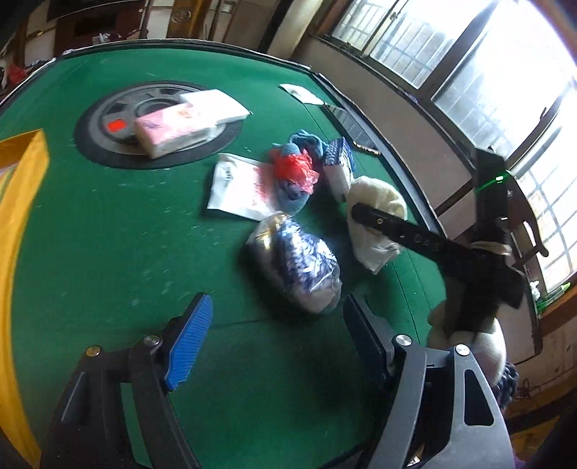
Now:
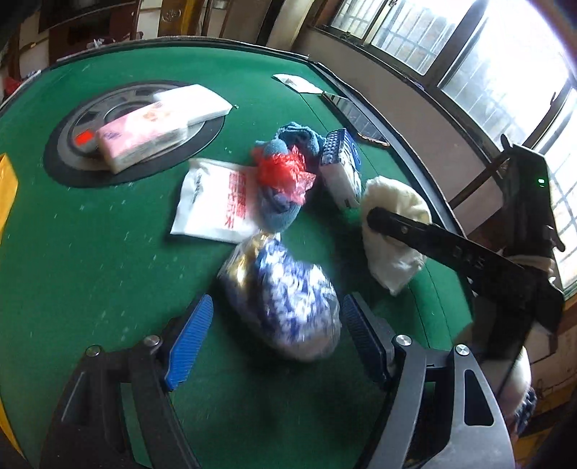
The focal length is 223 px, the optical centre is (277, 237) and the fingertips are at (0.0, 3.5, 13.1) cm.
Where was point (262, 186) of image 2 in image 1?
[278, 179]
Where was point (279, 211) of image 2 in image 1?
[292, 199]
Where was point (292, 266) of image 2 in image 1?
[306, 236]
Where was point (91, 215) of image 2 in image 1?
[131, 192]
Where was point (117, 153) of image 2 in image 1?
[158, 141]
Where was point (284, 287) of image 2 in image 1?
[301, 249]
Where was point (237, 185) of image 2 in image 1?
[258, 177]
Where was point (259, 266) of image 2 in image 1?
[281, 235]
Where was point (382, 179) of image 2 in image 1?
[364, 178]
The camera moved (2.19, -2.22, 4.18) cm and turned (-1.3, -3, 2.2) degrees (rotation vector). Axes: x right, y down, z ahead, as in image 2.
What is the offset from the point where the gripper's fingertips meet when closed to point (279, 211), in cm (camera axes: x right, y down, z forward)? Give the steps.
In image 1: (292, 199)
Lens distortion: small
Corrected for the turn = (292, 199) rotated by (1.3, 3, -2.2) degrees = (302, 193)
Parallax in x = 302 - 279 = 23 px
Pixels from centre = 302 - 277 = 25 px
Depth = (focal length · move right - pixels from centre · move ahead) / parallax = (223 · 2.19 - 25 · 4.18) / 23 = (488.37 - 104.5) / 23 = 383.87 / 23 = 16.7 cm
Right of the camera = (x - centre x) · depth / focal length = (279 - 277) · 16.7 / 223 = 0.1 cm
Down from the camera = (y - centre y) · depth / focal length = (211 - 237) · 16.7 / 223 = -1.9 cm
Offset = (right, down, depth) - fingertips = (0.1, -1.9, 16.7) - (0.0, 3.5, 13.1) = (0.1, -5.4, 3.6) cm
Between the fingers? no
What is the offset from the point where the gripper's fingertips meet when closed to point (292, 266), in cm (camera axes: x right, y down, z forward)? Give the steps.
In image 1: (306, 236)
Lens distortion: small
Corrected for the turn = (306, 236) rotated by (1.3, 3, -2.2) degrees = (318, 230)
Parallax in y = 230 - 266 = -36 px
Pixels from centre = 230 - 237 = -7 px
Depth = (focal length · move down - pixels from centre · move ahead) / parallax = (223 · (-2.22) - (-7) · 4.18) / (-36) = (-495.06 - (-29.26)) / (-36) = -465.8 / (-36) = 12.9 cm
Right of the camera = (x - centre x) · depth / focal length = (292 - 277) · 12.9 / 223 = 0.9 cm
Down from the camera = (y - centre y) · depth / focal length = (266 - 237) · 12.9 / 223 = 1.7 cm
Offset = (right, down, depth) - fingertips = (0.9, 1.7, 12.9) - (0.0, 3.5, 13.1) = (0.9, -1.8, -0.2) cm
Between the fingers? no
